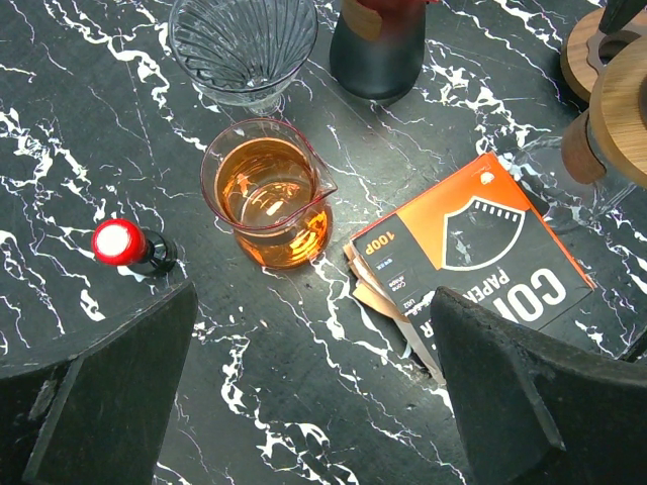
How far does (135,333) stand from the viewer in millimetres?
101

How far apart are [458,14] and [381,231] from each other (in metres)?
0.259

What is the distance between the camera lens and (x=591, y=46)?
35.5 centimetres

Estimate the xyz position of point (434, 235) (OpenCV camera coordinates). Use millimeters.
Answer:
(90, -7, 302)

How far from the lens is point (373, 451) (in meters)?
0.329

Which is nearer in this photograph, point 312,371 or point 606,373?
point 606,373

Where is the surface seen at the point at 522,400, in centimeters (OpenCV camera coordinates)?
(4.3, 3.3, 8.3)

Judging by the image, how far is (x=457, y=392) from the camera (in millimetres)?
120

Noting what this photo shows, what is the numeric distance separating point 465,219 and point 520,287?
6.4cm

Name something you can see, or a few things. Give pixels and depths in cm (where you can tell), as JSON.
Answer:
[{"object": "coffee filter box", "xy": [475, 237], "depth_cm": 30.1}, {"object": "glass dripper", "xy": [243, 45]}, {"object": "orange glass jug", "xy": [268, 202]}]

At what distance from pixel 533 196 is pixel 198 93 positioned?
33.5cm

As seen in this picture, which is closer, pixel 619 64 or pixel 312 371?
pixel 619 64

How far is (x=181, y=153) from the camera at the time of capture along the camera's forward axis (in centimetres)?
38.3

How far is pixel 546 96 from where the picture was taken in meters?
0.378

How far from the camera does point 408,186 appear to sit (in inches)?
14.47

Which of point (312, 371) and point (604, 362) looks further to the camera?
point (312, 371)

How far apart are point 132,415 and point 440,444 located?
29.9 cm

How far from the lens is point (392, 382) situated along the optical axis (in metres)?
0.338
